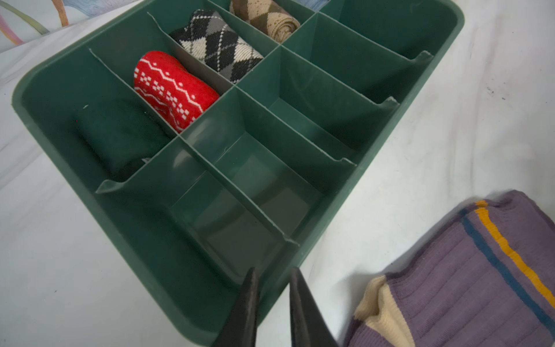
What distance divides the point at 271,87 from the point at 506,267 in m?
0.26

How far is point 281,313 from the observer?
0.16 meters

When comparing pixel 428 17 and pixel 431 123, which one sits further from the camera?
pixel 431 123

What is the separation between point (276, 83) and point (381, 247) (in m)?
0.19

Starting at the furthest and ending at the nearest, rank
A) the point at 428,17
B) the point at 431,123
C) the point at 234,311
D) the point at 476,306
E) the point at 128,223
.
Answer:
the point at 431,123, the point at 428,17, the point at 476,306, the point at 128,223, the point at 234,311

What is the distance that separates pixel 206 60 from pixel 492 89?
0.35 m

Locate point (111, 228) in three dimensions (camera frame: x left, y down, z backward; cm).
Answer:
(8.9, 3.0, -10.6)

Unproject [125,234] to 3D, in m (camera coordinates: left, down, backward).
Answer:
(0.083, 0.035, -0.108)

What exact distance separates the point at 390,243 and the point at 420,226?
3.5cm

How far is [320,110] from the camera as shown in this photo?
0.661ft

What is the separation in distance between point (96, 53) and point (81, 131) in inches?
2.59

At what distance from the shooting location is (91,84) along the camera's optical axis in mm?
175

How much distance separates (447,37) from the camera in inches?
6.66

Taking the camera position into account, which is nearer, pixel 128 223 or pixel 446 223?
pixel 128 223

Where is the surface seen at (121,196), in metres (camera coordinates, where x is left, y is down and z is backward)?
(0.108, 0.019, -0.137)

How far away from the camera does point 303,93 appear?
202 mm

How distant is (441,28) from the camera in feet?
0.58

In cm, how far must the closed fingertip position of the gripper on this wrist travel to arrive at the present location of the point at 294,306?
2.4

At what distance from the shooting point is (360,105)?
16.2cm

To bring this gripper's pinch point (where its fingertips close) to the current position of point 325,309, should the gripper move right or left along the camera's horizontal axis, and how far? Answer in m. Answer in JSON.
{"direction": "right", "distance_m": 0.043}

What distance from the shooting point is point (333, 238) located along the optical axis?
0.18 m

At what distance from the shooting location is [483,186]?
0.656 feet

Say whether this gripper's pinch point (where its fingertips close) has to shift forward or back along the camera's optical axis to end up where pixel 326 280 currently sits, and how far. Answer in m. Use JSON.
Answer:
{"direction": "forward", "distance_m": 0.077}

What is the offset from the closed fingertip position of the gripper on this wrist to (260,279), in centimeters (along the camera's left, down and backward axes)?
(1.2, 3.9, -7.6)

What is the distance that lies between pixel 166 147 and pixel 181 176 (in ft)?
0.13

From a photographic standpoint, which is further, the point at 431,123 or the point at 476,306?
the point at 431,123

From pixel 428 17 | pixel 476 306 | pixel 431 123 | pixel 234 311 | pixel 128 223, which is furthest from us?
pixel 431 123
